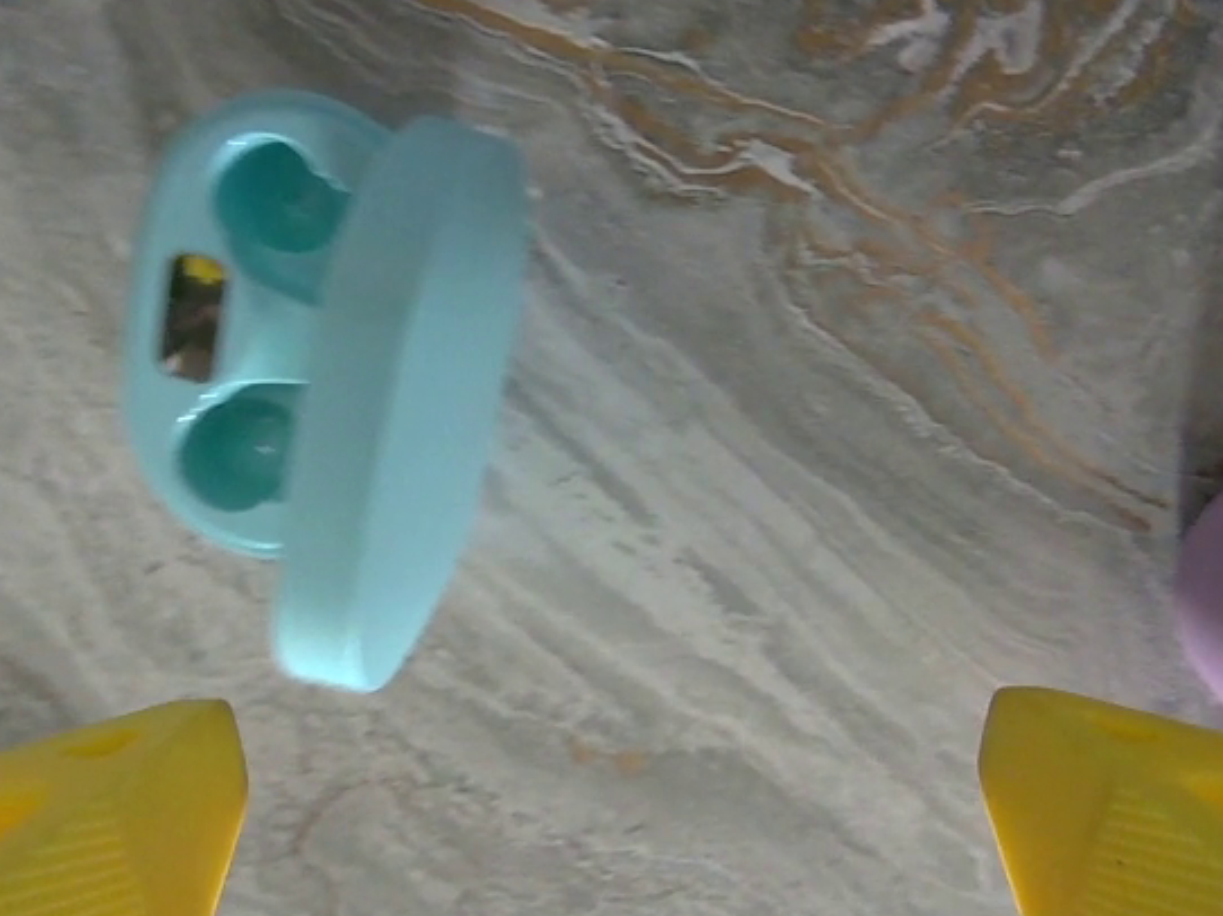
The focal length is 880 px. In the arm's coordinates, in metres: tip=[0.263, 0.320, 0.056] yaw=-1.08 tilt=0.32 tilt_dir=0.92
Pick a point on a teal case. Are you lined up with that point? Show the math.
Teal case: pixel (326, 450)
Going straight down, the gripper lands at: (645, 608)
Error right in the picture: about -0.021 m
Error up in the picture: about 0.035 m
Picture right, in the arm's axes = (cos(yaw), sin(yaw)) = (cos(-1.08), sin(-1.08)) = (0.471, -0.882)
Picture up, in the arm's axes = (-sin(yaw), cos(yaw)) = (0.882, 0.471)
Move = error right * picture right + error up * picture up = -0.021 * (0.471, -0.882) + 0.035 * (0.882, 0.471) = (0.021, 0.035) m
Target = tip + move = (0.263, 0.320) + (0.021, 0.035) = (0.284, 0.355) m
Distance to move = sqrt(0.021^2 + 0.035^2) = 0.041 m
Lined up (within 0.02 m)? 0.041 >= 0.02, so no
